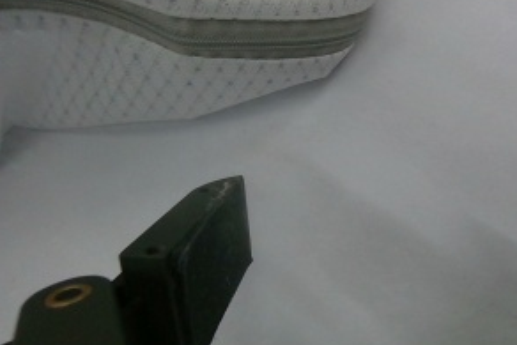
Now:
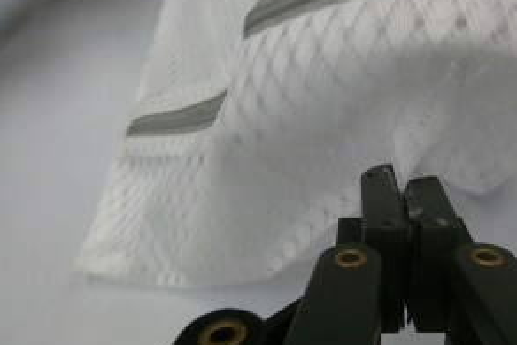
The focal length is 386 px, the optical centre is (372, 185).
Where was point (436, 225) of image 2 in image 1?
on the gripper
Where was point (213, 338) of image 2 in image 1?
on the gripper
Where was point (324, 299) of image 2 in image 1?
on the gripper
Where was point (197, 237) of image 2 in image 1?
out of view
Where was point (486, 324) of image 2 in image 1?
on the gripper
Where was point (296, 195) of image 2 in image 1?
out of view
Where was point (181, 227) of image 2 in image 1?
out of view
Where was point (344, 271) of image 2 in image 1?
on the gripper
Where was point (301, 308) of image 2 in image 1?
on the gripper
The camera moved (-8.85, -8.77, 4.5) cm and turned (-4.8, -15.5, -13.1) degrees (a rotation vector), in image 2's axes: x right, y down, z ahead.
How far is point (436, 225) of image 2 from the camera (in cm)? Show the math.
Same point in image 1: it moves with the camera, so can't triangulate
Depth by eye ~ 7.7 cm
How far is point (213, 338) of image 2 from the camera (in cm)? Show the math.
Same point in image 1: it moves with the camera, so can't triangulate
Depth by eye ~ 5.6 cm
